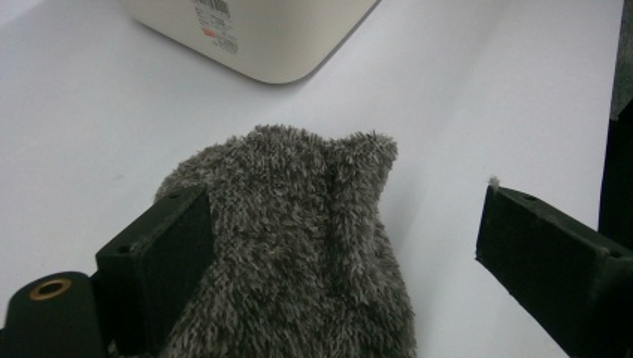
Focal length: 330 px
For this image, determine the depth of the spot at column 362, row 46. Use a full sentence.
The spot at column 362, row 46 sits 0.245 metres from the camera.
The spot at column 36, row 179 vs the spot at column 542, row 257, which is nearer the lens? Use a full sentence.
Weighing the spot at column 36, row 179 against the spot at column 542, row 257 for camera distance, the nearer is the spot at column 542, row 257.
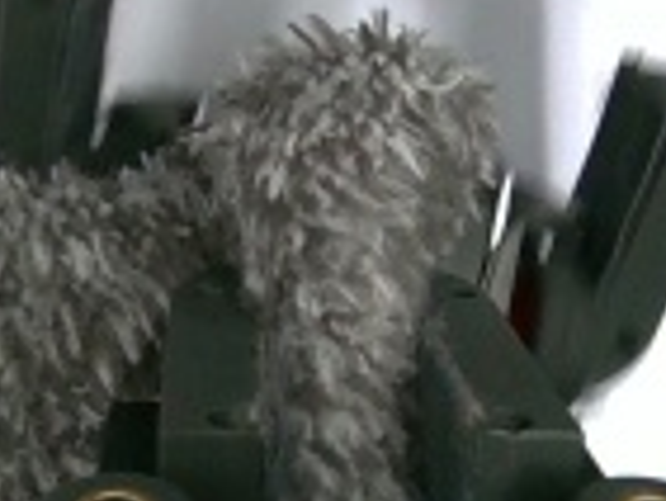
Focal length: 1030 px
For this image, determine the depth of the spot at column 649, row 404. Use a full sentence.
The spot at column 649, row 404 sits 0.166 metres from the camera.
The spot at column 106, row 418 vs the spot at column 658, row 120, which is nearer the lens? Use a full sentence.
Weighing the spot at column 106, row 418 against the spot at column 658, row 120 for camera distance, the nearer is the spot at column 106, row 418.
